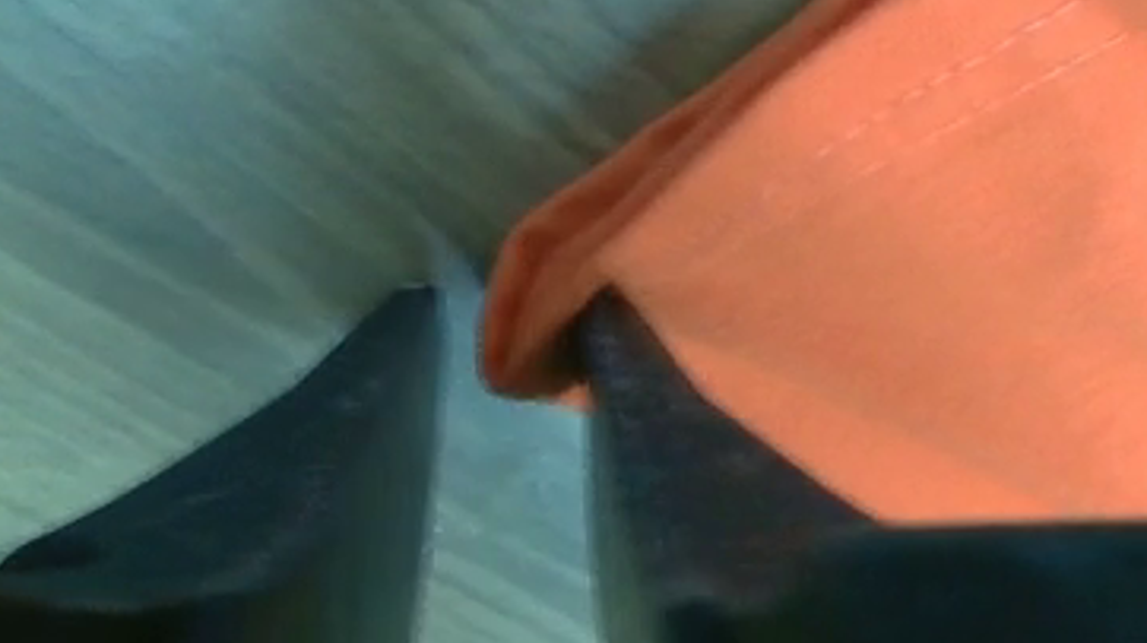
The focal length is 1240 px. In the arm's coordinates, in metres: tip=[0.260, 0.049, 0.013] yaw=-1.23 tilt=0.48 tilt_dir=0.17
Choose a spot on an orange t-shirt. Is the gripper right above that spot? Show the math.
Orange t-shirt: at (1056, 197)
Going straight down, the gripper lands at: (508, 317)
Gap right in the image ≈ 0.065 m
Gap up in the image ≈ 0.015 m
Image right, in the arm's axes = (cos(yaw), sin(yaw)) = (cos(-1.23), sin(-1.23)) = (0.334, -0.942)
Image up, in the arm's axes = (-sin(yaw), cos(yaw)) = (0.942, 0.334)
Move = gap right * image right + gap up * image up = 0.065 * (0.334, -0.942) + 0.015 * (0.942, 0.334) = (0.036, -0.056) m
New position = tip + move = (0.260, 0.049) + (0.036, -0.056) = (0.296, -0.007) m
Distance to move = sqrt(0.036^2 + (-0.056)^2) = 0.067 m
Lined up (within 0.02 m)? 0.067 >= 0.02, so no
